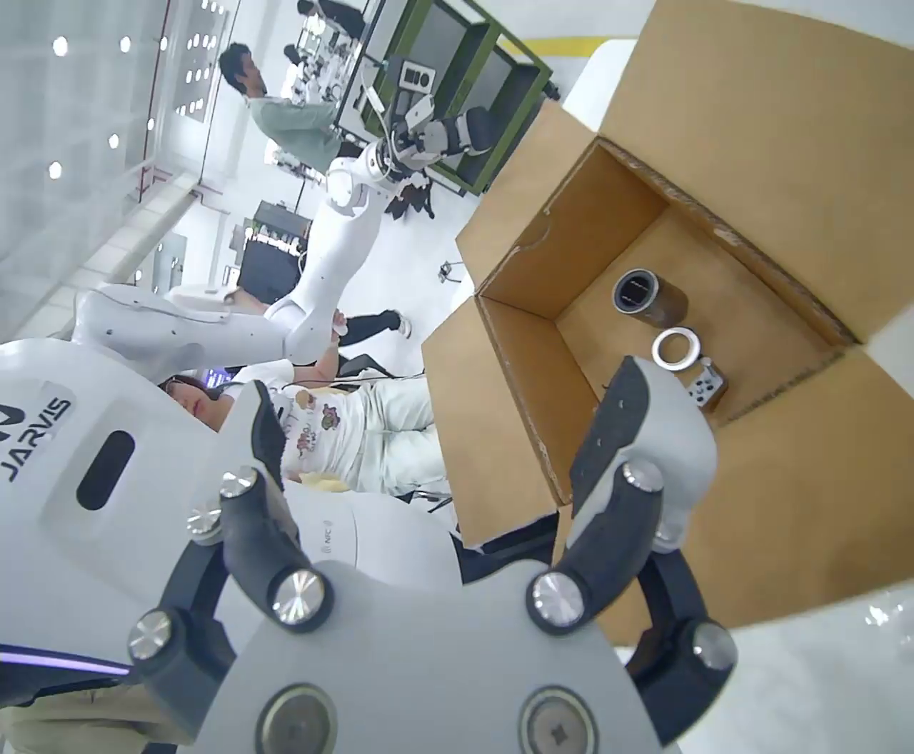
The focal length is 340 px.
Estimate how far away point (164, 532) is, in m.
0.273
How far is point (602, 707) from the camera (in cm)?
4.5
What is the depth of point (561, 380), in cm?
45.4
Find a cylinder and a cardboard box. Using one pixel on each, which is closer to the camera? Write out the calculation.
Cylinder: pixel (643, 294), depth ≈ 37.4 cm
Cardboard box: pixel (747, 166), depth ≈ 20.1 cm
Compare the depths: 20.1 < 37.4
Closer to the camera: cardboard box
